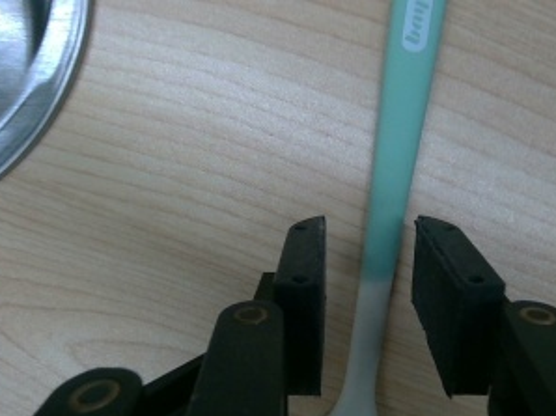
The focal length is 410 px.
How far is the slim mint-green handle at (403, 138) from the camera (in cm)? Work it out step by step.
Physical span ≈ 1.2 cm
Endpoints: (378, 135), (419, 141)
Span in the image = sqrt((419 - 378)^2 + (141 - 135)^2) = 41 px
Depth = focal length * physical span / span in the image = 410 * 1.2 / 41 = 12.0 cm
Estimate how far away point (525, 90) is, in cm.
12.0
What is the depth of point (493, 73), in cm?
12.0
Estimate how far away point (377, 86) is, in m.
0.120
